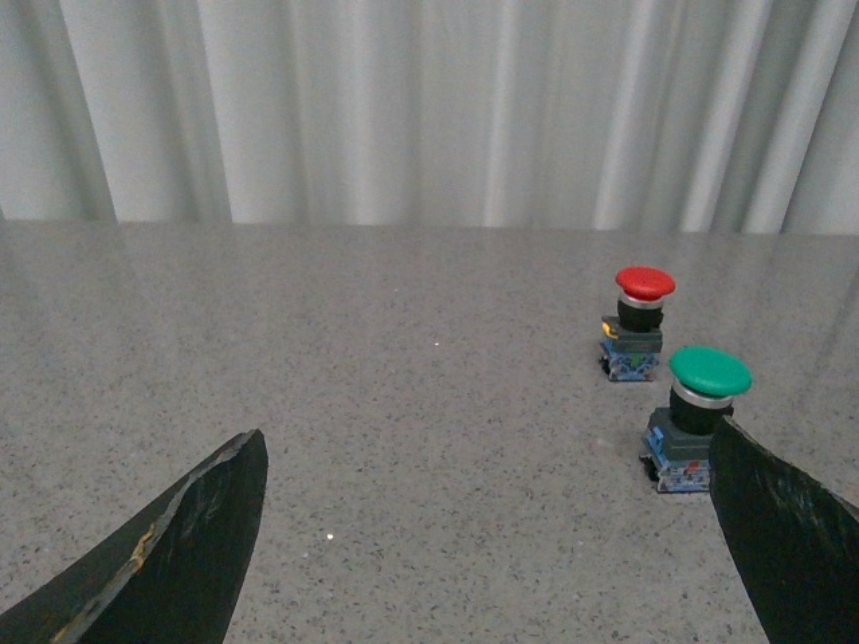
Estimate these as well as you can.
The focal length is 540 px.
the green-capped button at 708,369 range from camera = 26.3 cm
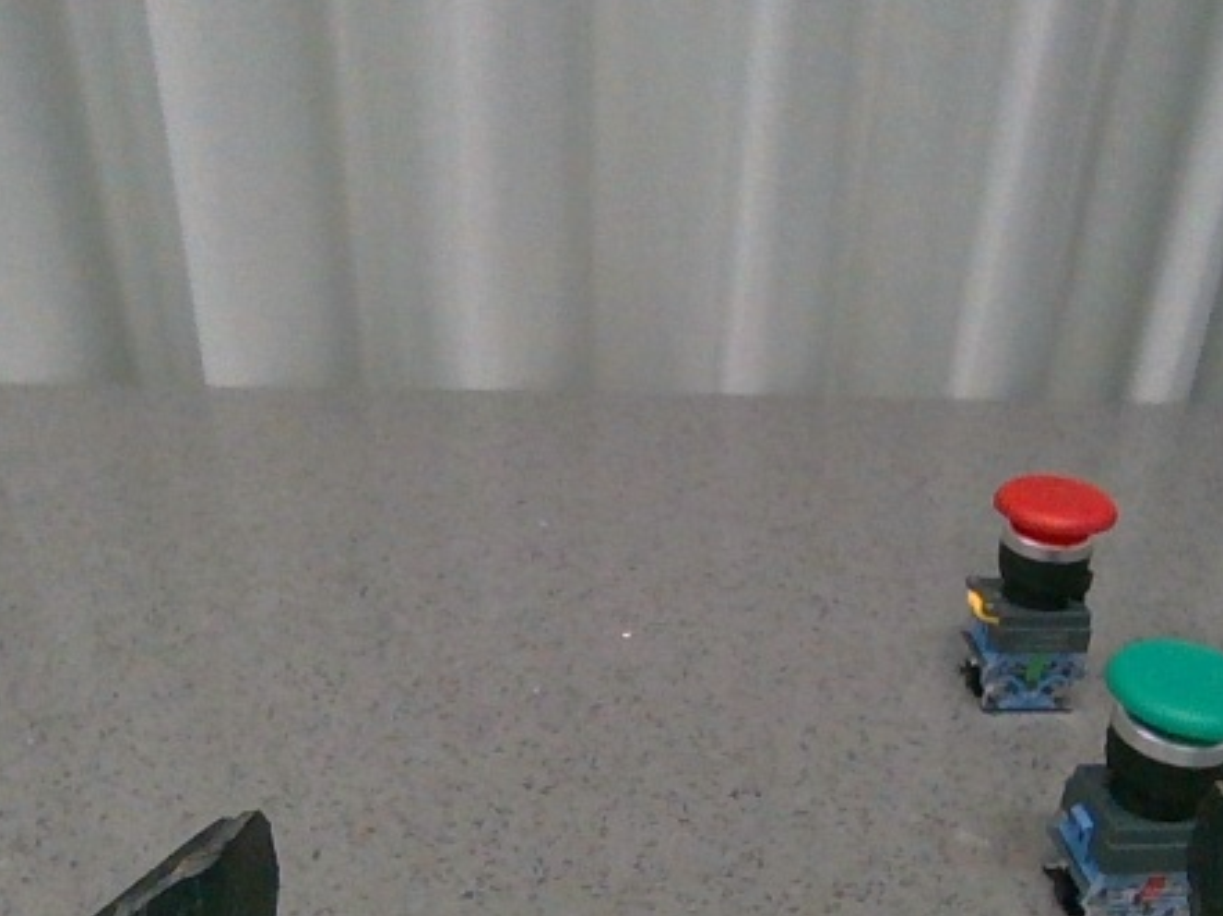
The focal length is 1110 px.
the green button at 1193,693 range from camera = 26.2 cm
